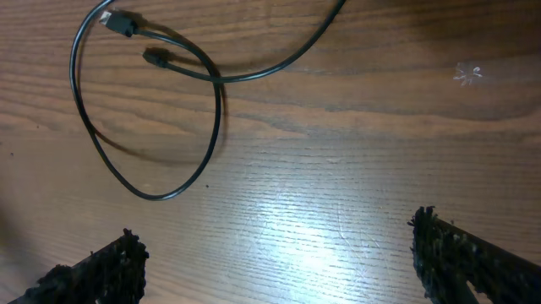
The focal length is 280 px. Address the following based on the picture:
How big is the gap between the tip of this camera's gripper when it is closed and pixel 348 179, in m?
0.133

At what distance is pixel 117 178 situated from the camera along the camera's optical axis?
0.283 metres

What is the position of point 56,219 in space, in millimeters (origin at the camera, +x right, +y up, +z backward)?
(-258, -84, -331)

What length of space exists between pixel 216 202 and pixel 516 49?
24.3 cm

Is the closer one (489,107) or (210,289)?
(489,107)

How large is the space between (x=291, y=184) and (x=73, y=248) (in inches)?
11.50

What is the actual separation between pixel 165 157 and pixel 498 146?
0.262 meters

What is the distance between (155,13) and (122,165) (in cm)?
15.1

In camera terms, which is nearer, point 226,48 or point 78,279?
point 78,279

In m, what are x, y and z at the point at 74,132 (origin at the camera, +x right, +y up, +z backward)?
(-0.207, 0.020, -0.291)

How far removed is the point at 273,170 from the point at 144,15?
0.175 m

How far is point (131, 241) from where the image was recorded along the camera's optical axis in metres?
0.091

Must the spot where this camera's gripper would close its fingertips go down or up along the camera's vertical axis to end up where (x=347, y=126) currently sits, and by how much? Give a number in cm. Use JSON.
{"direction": "up", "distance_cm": 5.3}

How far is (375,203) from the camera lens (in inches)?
8.22

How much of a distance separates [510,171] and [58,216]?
443 millimetres

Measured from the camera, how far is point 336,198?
0.218 meters

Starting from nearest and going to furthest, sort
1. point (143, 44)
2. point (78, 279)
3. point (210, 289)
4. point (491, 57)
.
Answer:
point (78, 279) → point (491, 57) → point (143, 44) → point (210, 289)

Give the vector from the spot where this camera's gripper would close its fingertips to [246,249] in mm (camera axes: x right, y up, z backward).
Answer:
(-20, -57, -159)

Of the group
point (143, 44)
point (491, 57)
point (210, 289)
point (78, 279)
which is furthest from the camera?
point (210, 289)

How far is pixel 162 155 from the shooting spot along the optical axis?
26.2 centimetres

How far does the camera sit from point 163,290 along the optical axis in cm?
29.9

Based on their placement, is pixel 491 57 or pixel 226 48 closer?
pixel 491 57

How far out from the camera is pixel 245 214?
247 millimetres

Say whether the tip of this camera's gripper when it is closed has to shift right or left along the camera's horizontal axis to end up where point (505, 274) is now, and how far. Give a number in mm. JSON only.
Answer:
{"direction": "right", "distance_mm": 53}

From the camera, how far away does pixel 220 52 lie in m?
0.223

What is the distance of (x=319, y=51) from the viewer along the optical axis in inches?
7.84

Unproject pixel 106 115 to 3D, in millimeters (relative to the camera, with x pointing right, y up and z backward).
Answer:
(-161, 36, -273)
